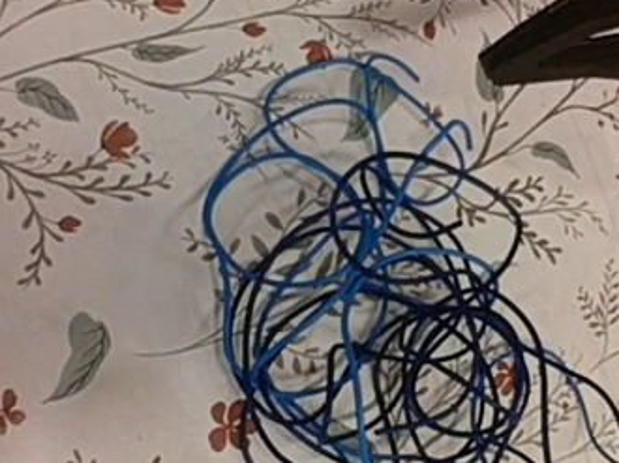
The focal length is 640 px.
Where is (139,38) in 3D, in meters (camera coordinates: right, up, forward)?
(-0.056, 0.063, 0.199)

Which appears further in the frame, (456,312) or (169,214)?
(456,312)

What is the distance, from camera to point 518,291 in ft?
0.771

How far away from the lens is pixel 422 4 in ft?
0.805

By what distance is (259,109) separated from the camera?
0.689 feet

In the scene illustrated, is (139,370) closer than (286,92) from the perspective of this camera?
Yes

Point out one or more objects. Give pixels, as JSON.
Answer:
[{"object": "cables", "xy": [377, 336]}]

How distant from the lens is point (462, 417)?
21.5 cm

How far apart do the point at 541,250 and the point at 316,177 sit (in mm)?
98

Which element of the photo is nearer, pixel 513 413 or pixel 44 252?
pixel 44 252

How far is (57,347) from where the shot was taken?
0.565 ft

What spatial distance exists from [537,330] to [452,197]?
62 mm

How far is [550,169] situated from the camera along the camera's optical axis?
0.254 m

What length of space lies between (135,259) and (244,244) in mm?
34

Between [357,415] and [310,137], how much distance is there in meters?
0.093

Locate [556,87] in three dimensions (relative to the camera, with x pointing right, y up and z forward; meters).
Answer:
(0.109, 0.065, 0.265)

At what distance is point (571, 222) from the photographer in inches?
9.94

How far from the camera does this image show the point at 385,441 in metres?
0.203
